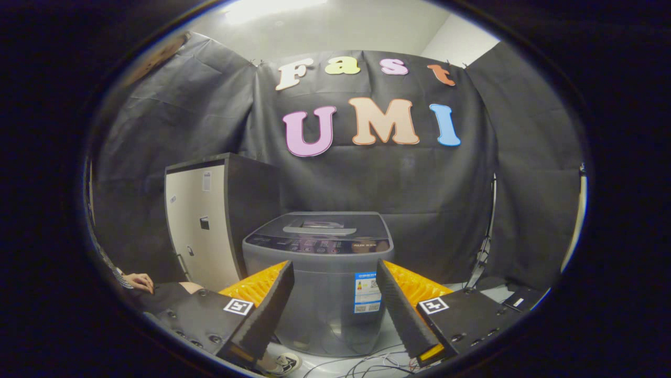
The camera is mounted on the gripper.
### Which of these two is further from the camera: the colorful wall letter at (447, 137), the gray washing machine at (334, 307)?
The colorful wall letter

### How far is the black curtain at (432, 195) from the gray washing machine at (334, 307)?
70.3 centimeters

